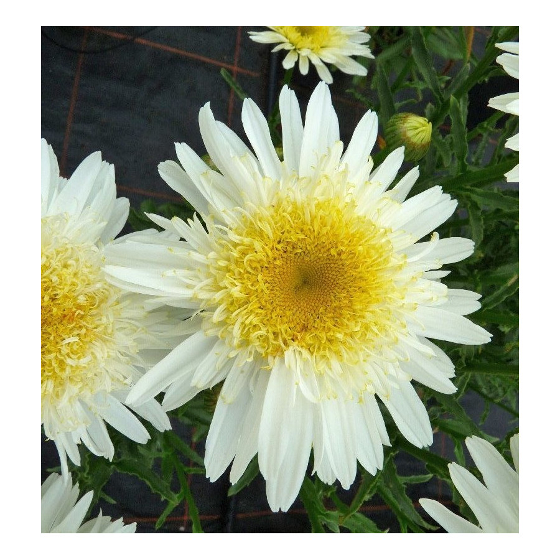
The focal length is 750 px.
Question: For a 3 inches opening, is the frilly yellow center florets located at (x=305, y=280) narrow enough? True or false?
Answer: true

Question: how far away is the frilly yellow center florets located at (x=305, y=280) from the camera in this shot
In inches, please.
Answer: Roughly 7.4 inches from the viewpoint.

